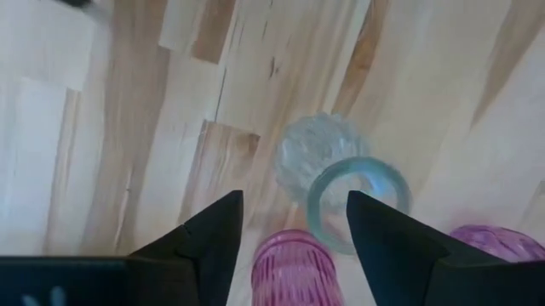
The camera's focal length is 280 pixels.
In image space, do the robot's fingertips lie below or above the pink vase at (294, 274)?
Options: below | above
above
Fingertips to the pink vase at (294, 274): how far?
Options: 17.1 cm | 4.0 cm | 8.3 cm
8.3 cm
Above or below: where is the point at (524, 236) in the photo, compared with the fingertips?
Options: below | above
below
